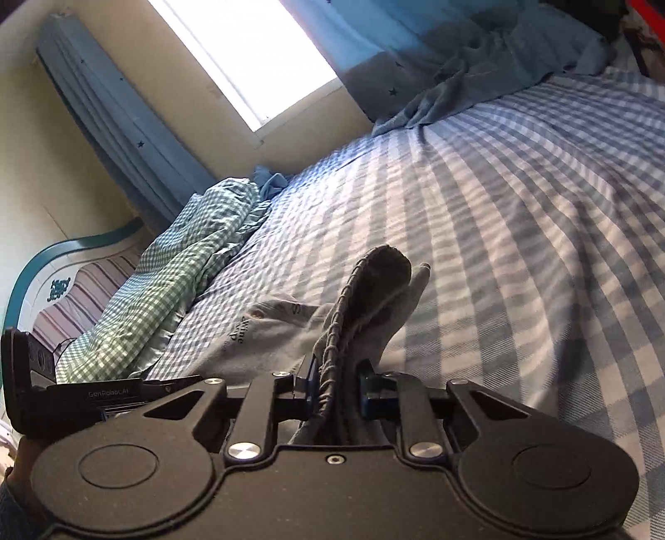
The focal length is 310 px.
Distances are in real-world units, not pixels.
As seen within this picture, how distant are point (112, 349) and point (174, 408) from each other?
0.721 meters

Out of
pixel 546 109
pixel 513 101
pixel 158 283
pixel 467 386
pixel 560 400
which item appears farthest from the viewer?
pixel 158 283

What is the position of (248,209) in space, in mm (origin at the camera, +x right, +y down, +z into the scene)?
(-292, -253, 978)

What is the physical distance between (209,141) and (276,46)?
56.3 centimetres

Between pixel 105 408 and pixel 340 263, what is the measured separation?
0.356 m

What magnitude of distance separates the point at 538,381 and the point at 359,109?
1.261m

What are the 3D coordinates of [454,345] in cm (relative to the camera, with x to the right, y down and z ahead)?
(9.4, 4.7, 23.3)

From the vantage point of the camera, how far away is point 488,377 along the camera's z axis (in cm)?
19.3

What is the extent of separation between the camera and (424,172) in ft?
1.740

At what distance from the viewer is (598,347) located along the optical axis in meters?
0.146

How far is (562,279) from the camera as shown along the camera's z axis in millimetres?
189

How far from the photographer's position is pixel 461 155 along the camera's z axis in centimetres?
49.6

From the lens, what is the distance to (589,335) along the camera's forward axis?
155 mm

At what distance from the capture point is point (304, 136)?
4.106 feet

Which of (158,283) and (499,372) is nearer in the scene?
(499,372)

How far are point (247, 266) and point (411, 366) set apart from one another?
1.864ft

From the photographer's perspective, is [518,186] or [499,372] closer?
[499,372]

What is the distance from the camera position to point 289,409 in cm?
9.5

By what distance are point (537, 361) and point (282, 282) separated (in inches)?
16.64

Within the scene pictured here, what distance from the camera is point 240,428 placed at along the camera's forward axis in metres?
0.064

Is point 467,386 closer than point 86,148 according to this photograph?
Yes

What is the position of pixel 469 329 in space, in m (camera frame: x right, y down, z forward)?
(0.107, 0.035, 0.235)

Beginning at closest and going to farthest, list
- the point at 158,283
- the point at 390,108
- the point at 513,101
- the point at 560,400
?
1. the point at 560,400
2. the point at 513,101
3. the point at 158,283
4. the point at 390,108
